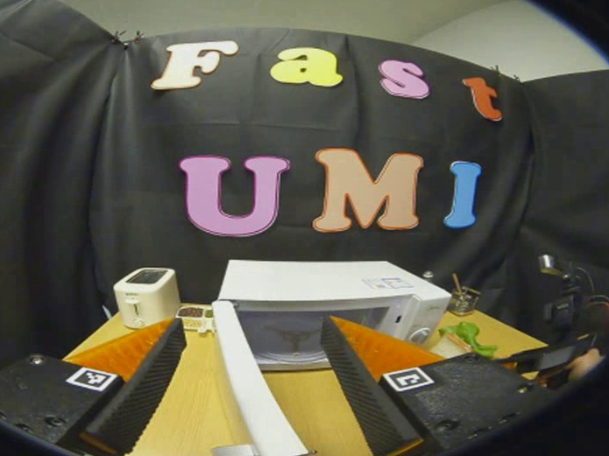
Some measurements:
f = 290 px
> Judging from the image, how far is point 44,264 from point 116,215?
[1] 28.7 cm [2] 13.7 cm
1
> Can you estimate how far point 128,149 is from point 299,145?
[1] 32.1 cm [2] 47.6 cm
2
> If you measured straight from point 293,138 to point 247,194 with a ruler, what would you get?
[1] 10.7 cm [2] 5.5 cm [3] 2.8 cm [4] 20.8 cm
4
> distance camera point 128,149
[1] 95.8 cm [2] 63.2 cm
2
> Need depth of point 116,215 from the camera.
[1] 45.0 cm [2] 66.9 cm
2
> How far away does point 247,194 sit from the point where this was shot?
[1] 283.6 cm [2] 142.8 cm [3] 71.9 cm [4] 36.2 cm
3
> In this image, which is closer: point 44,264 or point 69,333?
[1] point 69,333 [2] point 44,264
2
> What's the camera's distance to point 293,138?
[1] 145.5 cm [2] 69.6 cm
2
